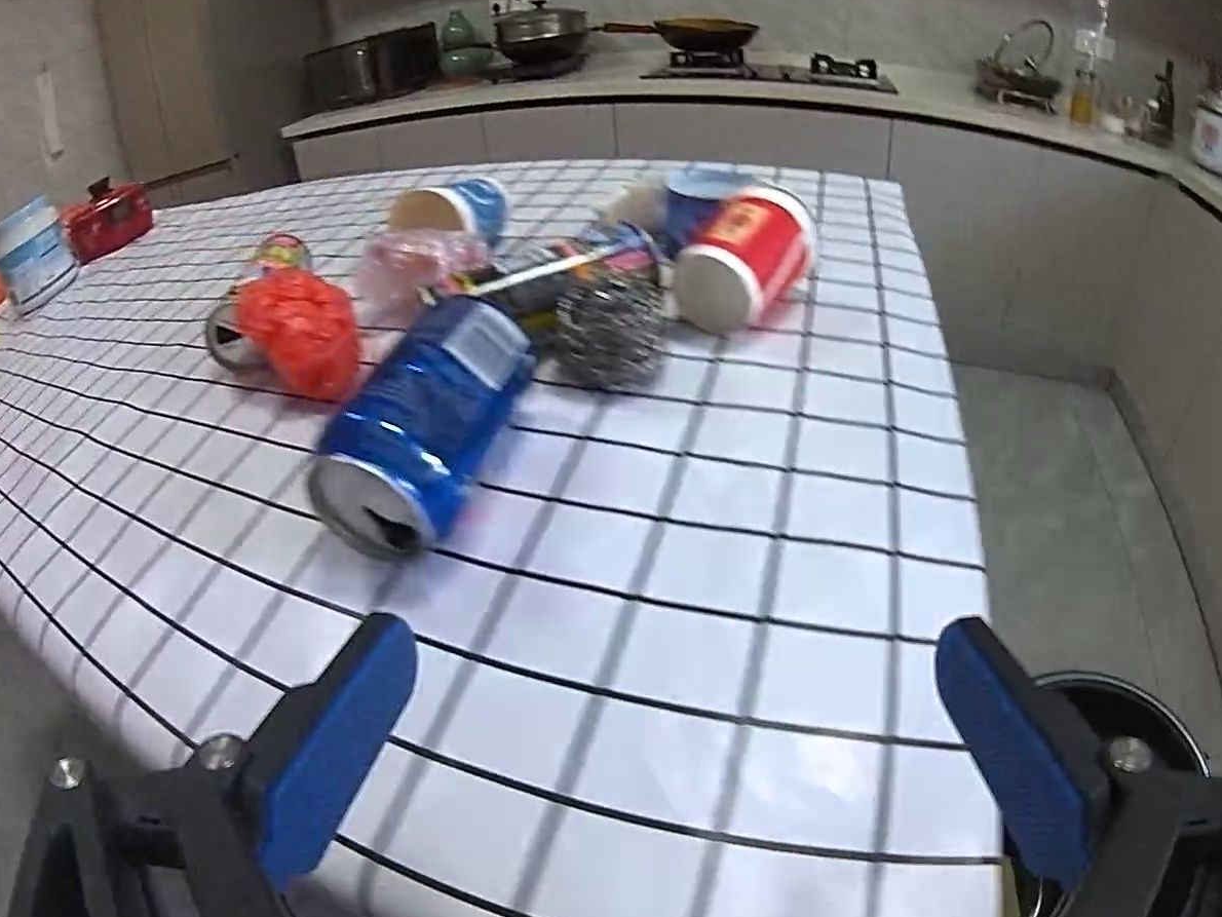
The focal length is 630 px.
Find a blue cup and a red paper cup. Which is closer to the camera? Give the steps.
Blue cup: pixel (455, 211), depth ≈ 39.8 cm
Red paper cup: pixel (749, 256), depth ≈ 32.3 cm
Depths: 32.3 < 39.8
Answer: red paper cup
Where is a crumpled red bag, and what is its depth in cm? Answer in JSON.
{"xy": [307, 332], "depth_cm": 29.6}
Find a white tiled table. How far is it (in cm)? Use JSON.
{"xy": [687, 613], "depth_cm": 21.1}
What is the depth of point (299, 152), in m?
1.91
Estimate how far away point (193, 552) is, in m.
0.23
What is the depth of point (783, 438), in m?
0.28
